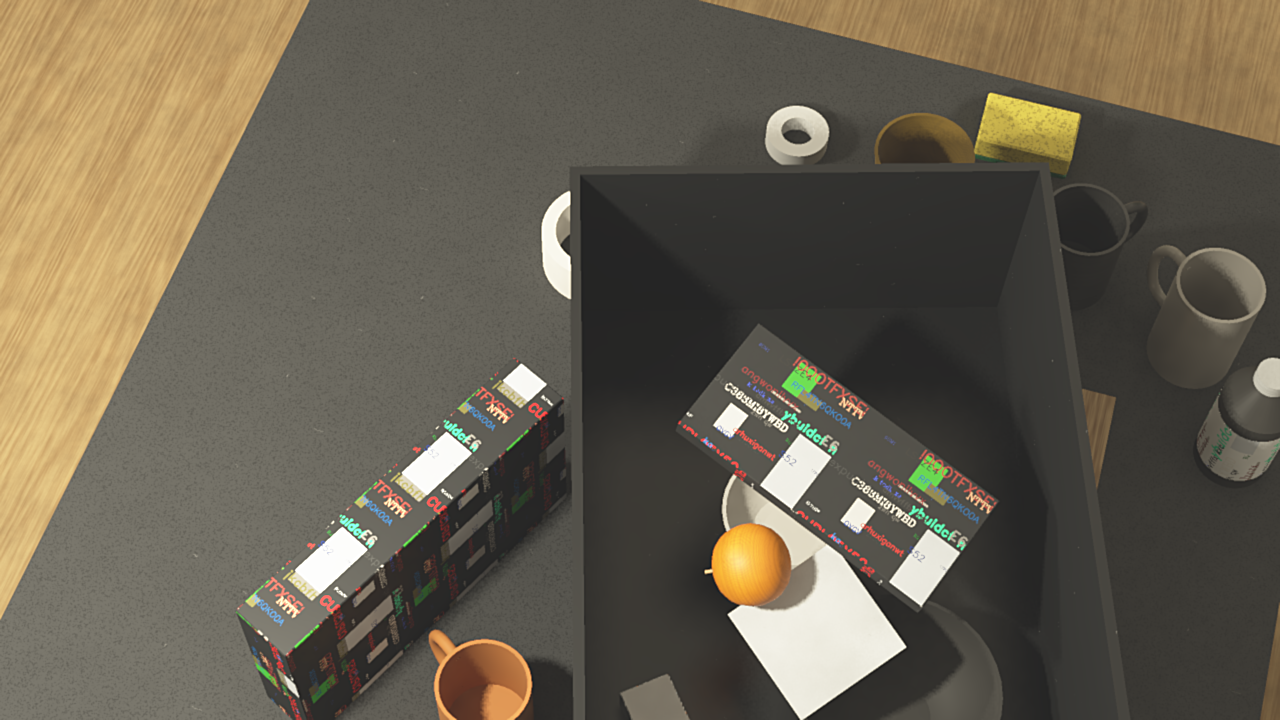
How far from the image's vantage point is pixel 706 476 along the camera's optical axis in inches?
72.64

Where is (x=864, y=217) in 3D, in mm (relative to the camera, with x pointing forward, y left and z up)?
(1805, -193, 122)

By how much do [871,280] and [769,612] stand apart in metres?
0.364

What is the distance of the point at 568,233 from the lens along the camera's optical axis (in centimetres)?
197.1

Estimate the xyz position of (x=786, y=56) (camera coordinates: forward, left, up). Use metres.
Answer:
(2.084, -0.145, 0.301)

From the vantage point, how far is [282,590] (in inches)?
62.71

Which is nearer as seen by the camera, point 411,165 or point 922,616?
point 922,616

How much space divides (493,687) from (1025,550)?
0.472 metres

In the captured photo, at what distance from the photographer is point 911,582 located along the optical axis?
1652 mm

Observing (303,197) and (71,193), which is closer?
(303,197)

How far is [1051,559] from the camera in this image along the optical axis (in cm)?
172.3

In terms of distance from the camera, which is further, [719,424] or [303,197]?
[303,197]

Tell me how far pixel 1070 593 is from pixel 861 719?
0.678 ft

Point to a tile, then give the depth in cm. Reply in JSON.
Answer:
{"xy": [818, 632], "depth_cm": 167.2}

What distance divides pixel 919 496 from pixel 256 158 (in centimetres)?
74.3

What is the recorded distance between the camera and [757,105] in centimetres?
205.3

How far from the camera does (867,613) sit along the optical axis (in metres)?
1.670

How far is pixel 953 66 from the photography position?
6.828ft
